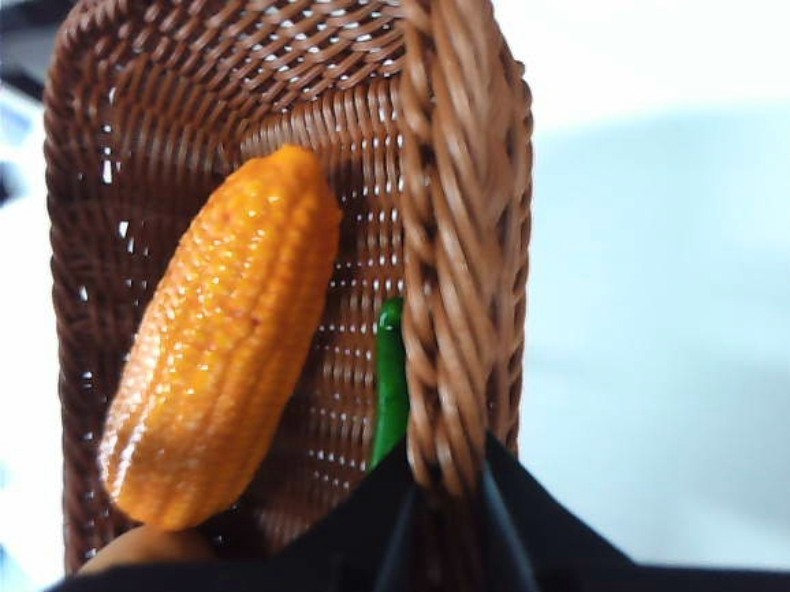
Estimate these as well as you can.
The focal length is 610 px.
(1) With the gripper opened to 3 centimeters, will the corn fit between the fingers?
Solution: no
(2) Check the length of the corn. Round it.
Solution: ~12 centimeters
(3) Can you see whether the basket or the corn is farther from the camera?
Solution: the corn
